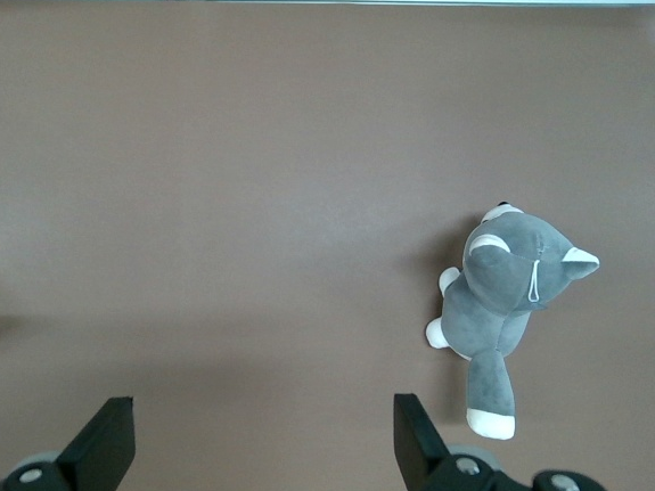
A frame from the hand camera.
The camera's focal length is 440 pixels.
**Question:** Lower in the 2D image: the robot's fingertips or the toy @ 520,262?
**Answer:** The robot's fingertips

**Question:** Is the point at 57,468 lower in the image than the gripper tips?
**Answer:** Yes

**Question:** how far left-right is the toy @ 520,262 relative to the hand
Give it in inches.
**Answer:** Right: 10.0 in

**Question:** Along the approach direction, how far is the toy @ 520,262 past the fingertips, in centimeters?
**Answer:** 30.2 cm

